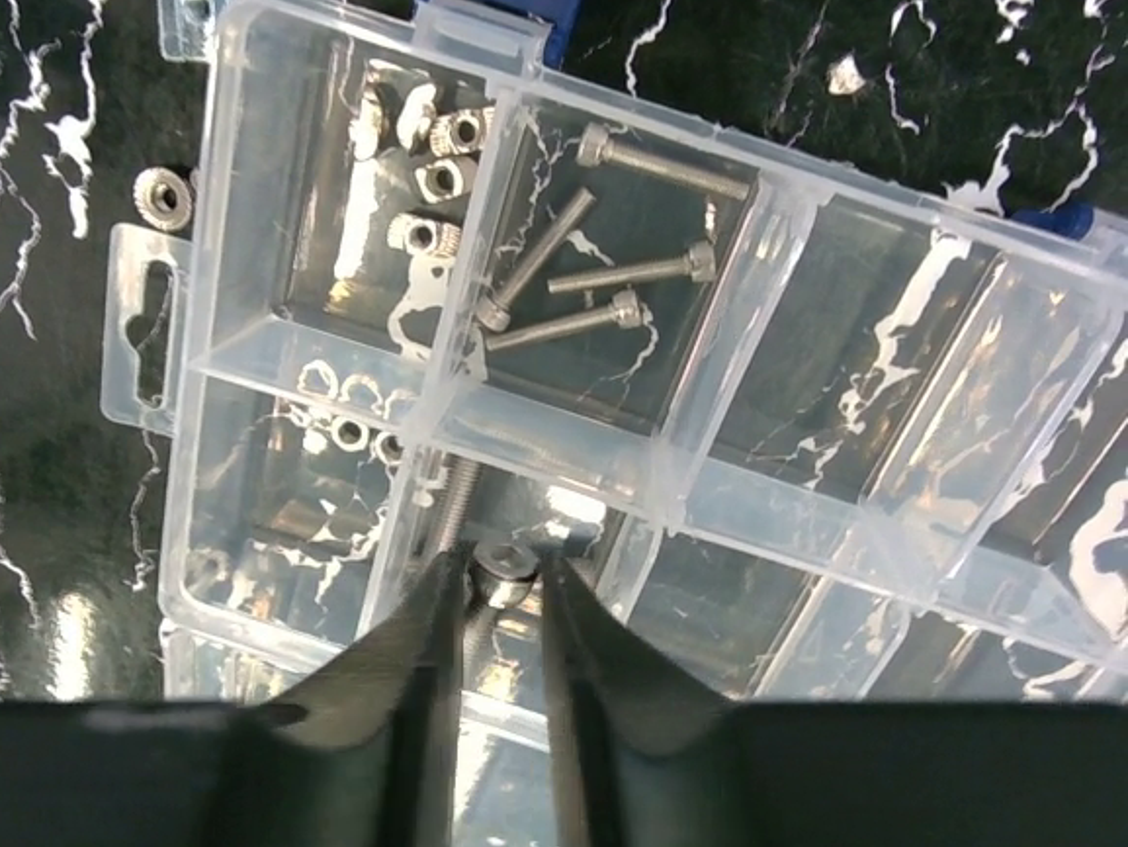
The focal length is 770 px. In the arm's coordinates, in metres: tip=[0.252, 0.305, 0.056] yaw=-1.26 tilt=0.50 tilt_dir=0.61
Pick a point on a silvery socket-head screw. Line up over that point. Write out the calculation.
Silvery socket-head screw: pixel (601, 149)
Going straight down, the gripper lands at: (532, 477)
Gap right in the picture ≈ 0.015 m
Gap up in the picture ≈ 0.076 m
Picture right, in the arm's axes = (cos(yaw), sin(yaw)) = (cos(-1.26), sin(-1.26)) = (0.306, -0.952)
Picture up, in the arm's axes = (-sin(yaw), cos(yaw)) = (0.952, 0.306)
Move = gap right · picture right + gap up · picture up = 0.015 · (0.306, -0.952) + 0.076 · (0.952, 0.306) = (0.077, 0.009) m
New position = tip + move = (0.252, 0.305) + (0.077, 0.009) = (0.329, 0.314) m
Distance to move = √(0.077² + 0.009²) = 0.078 m
Lined up to begin with (within 0.02 m)? 0.078 ≥ 0.02, so no
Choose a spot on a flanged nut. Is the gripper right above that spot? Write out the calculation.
Flanged nut: pixel (413, 233)
Going straight down, the gripper lands at: (532, 477)
Gap right in the picture ≈ -0.025 m
Gap up in the picture ≈ 0.059 m
Picture right, in the arm's axes = (cos(yaw), sin(yaw)) = (cos(-1.26), sin(-1.26)) = (0.306, -0.952)
Picture up, in the arm's axes = (-sin(yaw), cos(yaw)) = (0.952, 0.306)
Move = gap right · picture right + gap up · picture up = -0.025 · (0.306, -0.952) + 0.059 · (0.952, 0.306) = (0.049, 0.042) m
New position = tip + move = (0.252, 0.305) + (0.049, 0.042) = (0.301, 0.347) m
Distance to move = √(0.049² + 0.042²) = 0.065 m
Lined up (within 0.02 m)? 0.065 ≥ 0.02, so no
